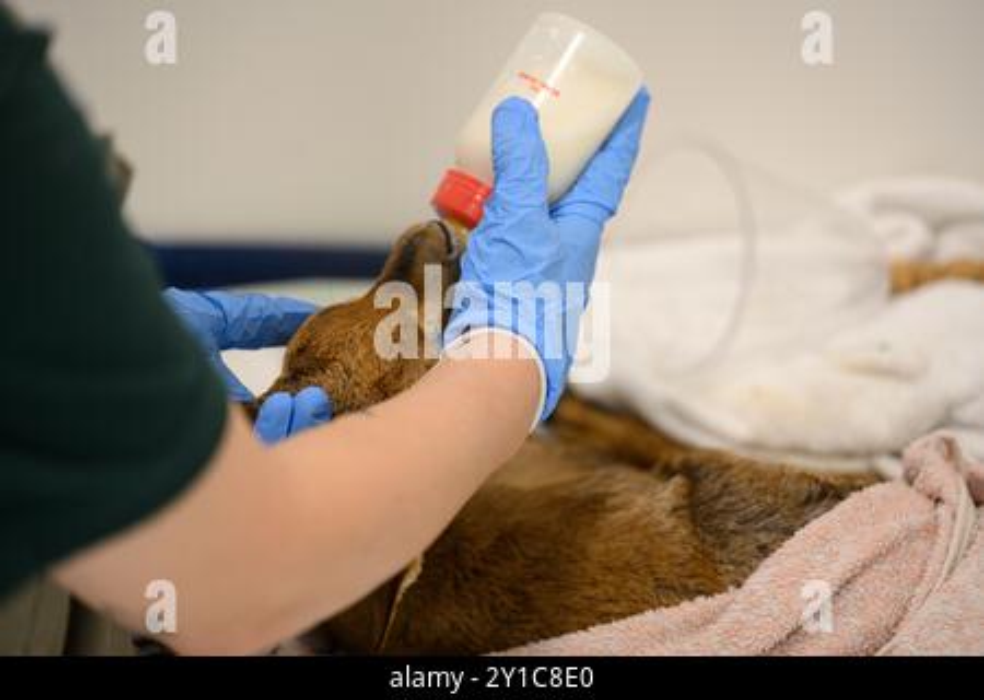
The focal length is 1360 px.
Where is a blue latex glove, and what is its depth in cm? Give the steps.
Position in the image: (541, 237)
Edges: (541, 416), (641, 92)
Apparent size = sqrt((641 - 541)^2 + (416 - 92)^2) = 339 px
True size ≈ 18.2 cm
Distance from the camera = focal length * true size / apparent size = 1360 * 18.2 / 339 = 73.0 cm
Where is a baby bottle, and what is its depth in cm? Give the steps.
Position in the image: (560, 101)
Edges: (440, 215), (613, 42)
Apparent size = sqrt((613 - 440)^2 + (215 - 42)^2) = 245 px
True size ≈ 13.6 cm
Distance from the camera = focal length * true size / apparent size = 1360 * 13.6 / 245 = 75.5 cm
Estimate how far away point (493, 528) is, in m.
0.83
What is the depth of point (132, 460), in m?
0.53
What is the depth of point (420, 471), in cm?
60.6
